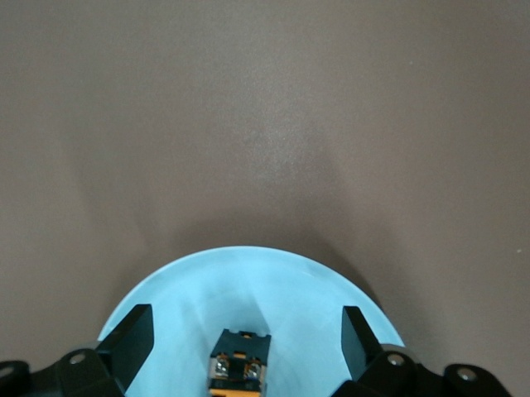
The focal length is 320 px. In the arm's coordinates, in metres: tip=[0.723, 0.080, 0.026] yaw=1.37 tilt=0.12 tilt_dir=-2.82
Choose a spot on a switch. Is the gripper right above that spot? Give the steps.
Switch: pixel (241, 361)
Spot straight below the gripper: (252, 308)
Error right in the image ≈ -0.003 m
Error up in the image ≈ -0.019 m
Image right, in the arm's axes = (cos(yaw), sin(yaw)) = (cos(1.37), sin(1.37)) = (0.199, 0.980)
Image up, in the arm's axes = (-sin(yaw), cos(yaw)) = (-0.980, 0.199)
Move = error right × image right + error up × image up = -0.003 × (0.199, 0.980) + (-0.019) × (-0.980, 0.199) = (0.018, -0.007) m
New position = tip + move = (0.723, 0.080) + (0.018, -0.007) = (0.741, 0.073) m
Length of the move = √(0.018² + (-0.007)²) = 0.019 m
Lined up (within 0.02 m)? 0.019 < 0.02, so yes
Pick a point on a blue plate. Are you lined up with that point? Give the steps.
Blue plate: pixel (248, 281)
Spot straight below the gripper: (252, 308)
Error right in the image ≈ -0.001 m
Error up in the image ≈ 0.017 m
Image right, in the arm's axes = (cos(yaw), sin(yaw)) = (cos(1.37), sin(1.37)) = (0.199, 0.980)
Image up, in the arm's axes = (-sin(yaw), cos(yaw)) = (-0.980, 0.199)
Move = error right × image right + error up × image up = -0.001 × (0.199, 0.980) + 0.017 × (-0.980, 0.199) = (-0.017, 0.002) m
New position = tip + move = (0.723, 0.080) + (-0.017, 0.002) = (0.706, 0.082) m
Length of the move = √((-0.017)² + 0.002²) = 0.017 m
Lined up (within 0.02 m)? 0.017 < 0.02, so yes
